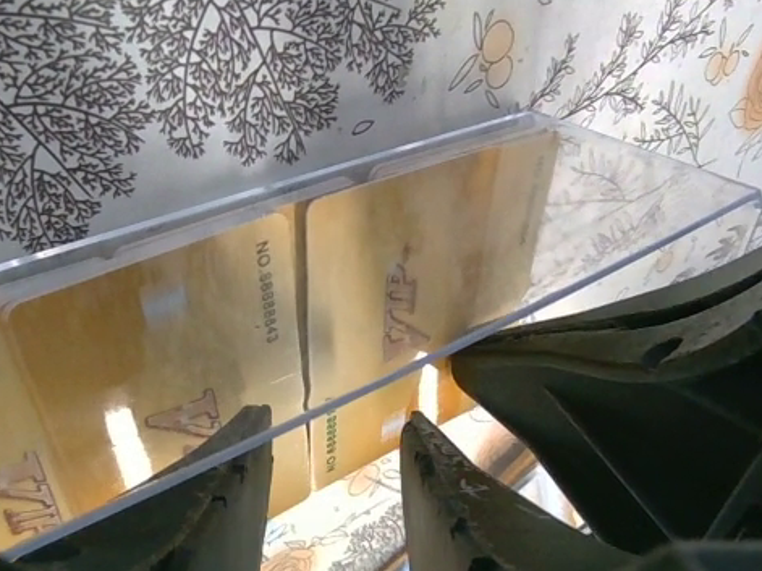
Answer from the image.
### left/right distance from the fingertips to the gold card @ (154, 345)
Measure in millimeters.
34 mm left

